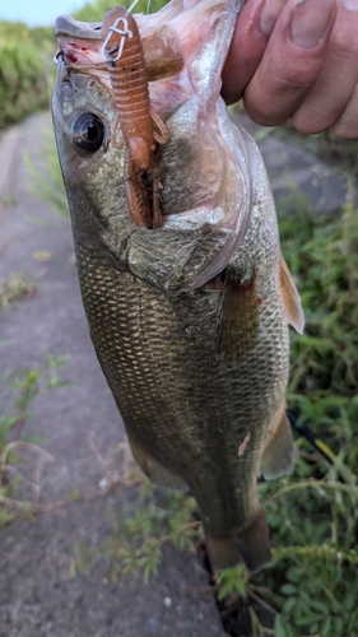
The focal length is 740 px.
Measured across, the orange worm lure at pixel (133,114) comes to 1.4 cm.
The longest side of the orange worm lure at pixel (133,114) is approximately 8.5 cm.
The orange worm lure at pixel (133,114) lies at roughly 29.0 cm from the camera.
